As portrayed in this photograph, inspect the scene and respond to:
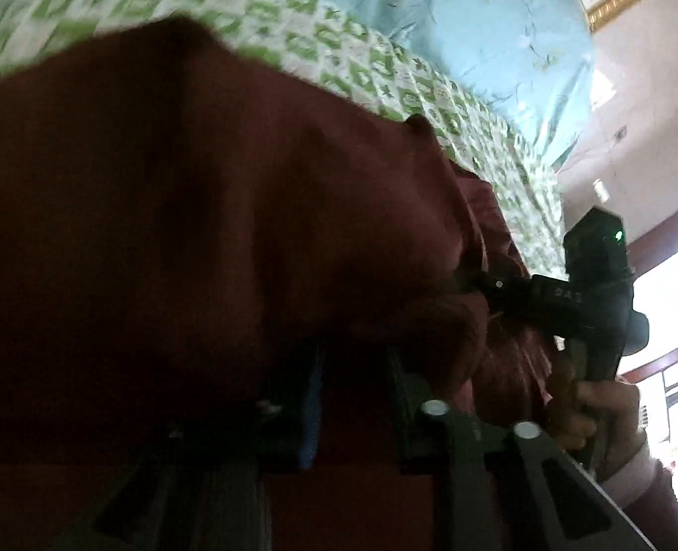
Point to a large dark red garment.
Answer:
(184,216)

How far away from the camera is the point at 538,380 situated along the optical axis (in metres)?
0.24

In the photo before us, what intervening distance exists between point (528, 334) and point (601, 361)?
0.309ft

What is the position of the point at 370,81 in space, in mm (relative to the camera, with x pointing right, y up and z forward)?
(32, 210, 283)

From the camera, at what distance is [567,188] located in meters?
1.27

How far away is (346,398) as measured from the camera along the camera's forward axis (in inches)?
4.93

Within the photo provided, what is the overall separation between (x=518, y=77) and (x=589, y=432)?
0.61m

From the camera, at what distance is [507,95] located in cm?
47.4

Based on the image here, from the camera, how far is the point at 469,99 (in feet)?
1.36

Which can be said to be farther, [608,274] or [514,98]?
[514,98]

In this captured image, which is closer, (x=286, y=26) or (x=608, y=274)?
(x=608, y=274)

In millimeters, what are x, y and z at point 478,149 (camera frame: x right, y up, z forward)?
(204, 185, 389)

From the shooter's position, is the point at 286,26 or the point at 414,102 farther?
the point at 414,102

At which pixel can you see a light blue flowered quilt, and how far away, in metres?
(481, 27), 0.327 metres

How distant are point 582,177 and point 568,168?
217 mm

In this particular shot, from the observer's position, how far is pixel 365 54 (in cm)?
29.3

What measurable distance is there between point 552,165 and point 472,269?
2.649ft

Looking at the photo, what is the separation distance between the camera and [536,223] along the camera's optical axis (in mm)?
457

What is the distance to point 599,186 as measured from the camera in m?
1.23
